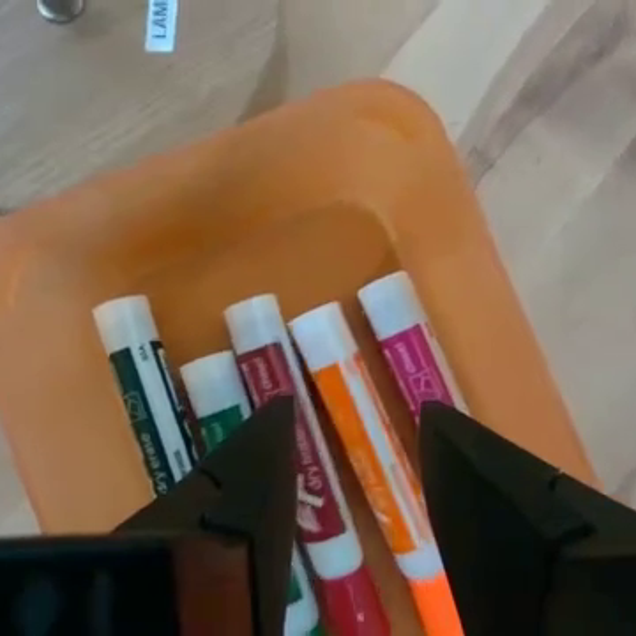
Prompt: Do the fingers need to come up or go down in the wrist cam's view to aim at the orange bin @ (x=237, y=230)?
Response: I'd say up.

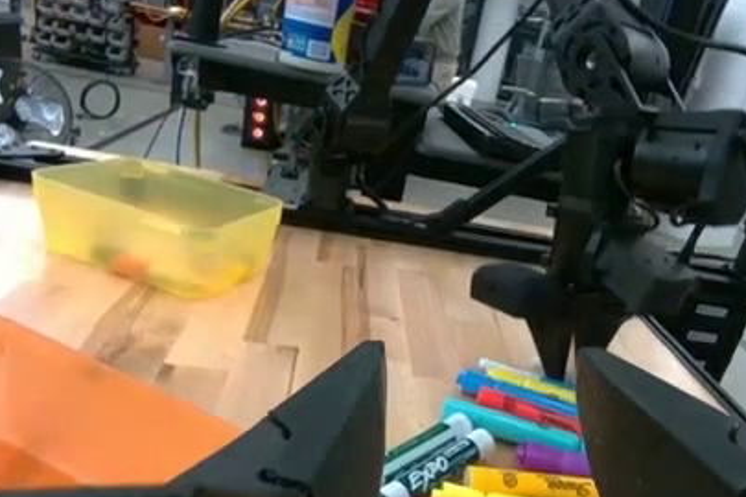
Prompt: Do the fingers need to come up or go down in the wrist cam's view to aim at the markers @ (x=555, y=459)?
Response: I'd say down.

